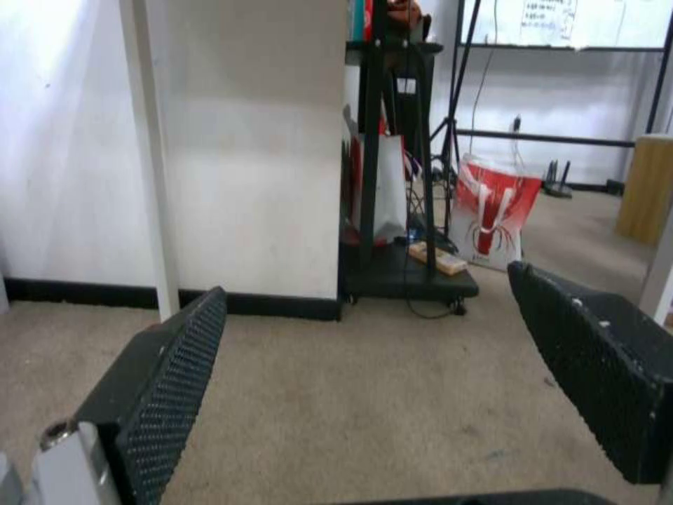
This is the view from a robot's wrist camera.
As seen in the photo, which lies farther from the camera: the point at (261,204) or the point at (477,73)? Reply in plain English.
That would be the point at (477,73).
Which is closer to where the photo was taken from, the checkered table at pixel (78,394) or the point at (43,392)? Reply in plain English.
I can't answer that: there isn't a checkered table in the photo.
Identify whichever of the point at (306,416) and the point at (151,405) lies farther from the camera. Reply in plain English.
The point at (306,416) sits farther back.
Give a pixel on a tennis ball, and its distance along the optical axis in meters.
I don't see a tennis ball.
Along the viewing direction, how far away is the small red-and-white bag at pixel (491,211)? Reply in plain English.
I'd estimate 1.284 meters.
